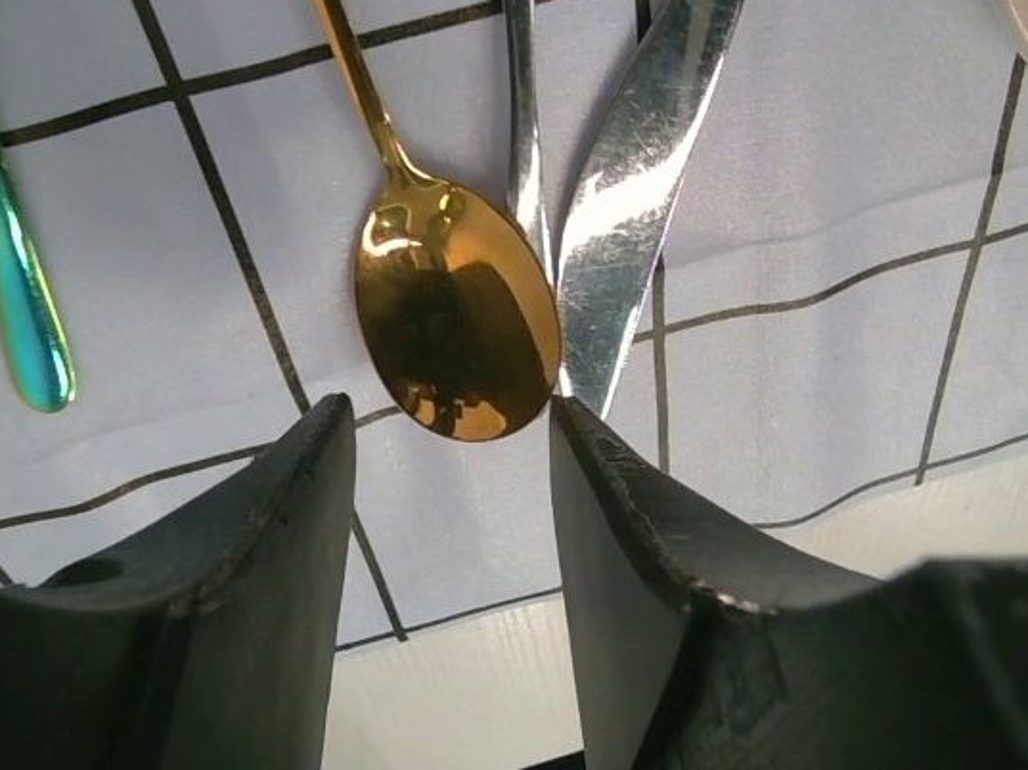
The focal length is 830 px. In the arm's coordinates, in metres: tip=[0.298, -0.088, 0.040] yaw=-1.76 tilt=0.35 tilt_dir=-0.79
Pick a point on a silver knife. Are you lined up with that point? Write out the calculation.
Silver knife: pixel (626, 186)
Where the gripper would land: (434, 358)
Error right in the picture ≈ 0.042 m
Error up in the picture ≈ 0.027 m
Picture right, in the arm's axes = (cos(yaw), sin(yaw)) = (cos(-1.76), sin(-1.76)) = (-0.188, -0.982)
Picture up, in the arm's axes = (-sin(yaw), cos(yaw)) = (0.982, -0.188)
Move = error right * picture right + error up * picture up = 0.042 * (-0.188, -0.982) + 0.027 * (0.982, -0.188) = (0.019, -0.046) m
Target = tip + move = (0.298, -0.088) + (0.019, -0.046) = (0.317, -0.134) m
Length of the move = sqrt(0.019^2 + (-0.046)^2) = 0.050 m
Lined up (within 0.02 m)? 0.050 >= 0.02, so no
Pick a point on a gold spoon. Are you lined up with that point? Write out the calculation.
Gold spoon: pixel (452, 292)
Where the gripper would land: (434, 358)
Error right in the picture ≈ 0.004 m
Error up in the picture ≈ 0.013 m
Picture right, in the arm's axes = (cos(yaw), sin(yaw)) = (cos(-1.76), sin(-1.76)) = (-0.188, -0.982)
Picture up, in the arm's axes = (-sin(yaw), cos(yaw)) = (0.982, -0.188)
Move = error right * picture right + error up * picture up = 0.004 * (-0.188, -0.982) + 0.013 * (0.982, -0.188) = (0.012, -0.006) m
Target = tip + move = (0.298, -0.088) + (0.012, -0.006) = (0.310, -0.094) m
Length of the move = sqrt(0.012^2 + (-0.006)^2) = 0.013 m
Lined up (within 0.02 m)? 0.013 < 0.02, so yes
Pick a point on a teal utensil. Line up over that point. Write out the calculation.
Teal utensil: pixel (23, 309)
Where the gripper would land: (434, 358)
Error right in the picture ≈ -0.076 m
Error up in the picture ≈ 0.014 m
Picture right, in the arm's axes = (cos(yaw), sin(yaw)) = (cos(-1.76), sin(-1.76)) = (-0.188, -0.982)
Picture up, in the arm's axes = (-sin(yaw), cos(yaw)) = (0.982, -0.188)
Move = error right * picture right + error up * picture up = -0.076 * (-0.188, -0.982) + 0.014 * (0.982, -0.188) = (0.028, 0.072) m
Target = tip + move = (0.298, -0.088) + (0.028, 0.072) = (0.326, -0.016) m
Length of the move = sqrt(0.028^2 + 0.072^2) = 0.077 m
Already lined up (within 0.02 m)? 0.077 >= 0.02, so no
